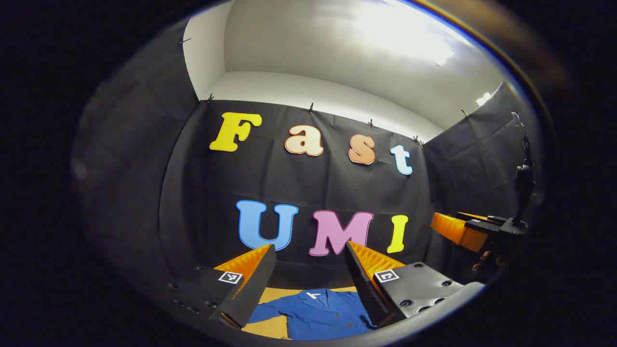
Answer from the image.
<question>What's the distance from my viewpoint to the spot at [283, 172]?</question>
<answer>It's about 82.8 centimeters away.</answer>
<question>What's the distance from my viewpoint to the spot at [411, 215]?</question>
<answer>It's about 86.7 centimeters away.</answer>
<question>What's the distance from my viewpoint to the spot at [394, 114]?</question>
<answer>It's about 200.5 centimeters away.</answer>
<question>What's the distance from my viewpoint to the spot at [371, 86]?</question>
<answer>It's about 197.8 centimeters away.</answer>
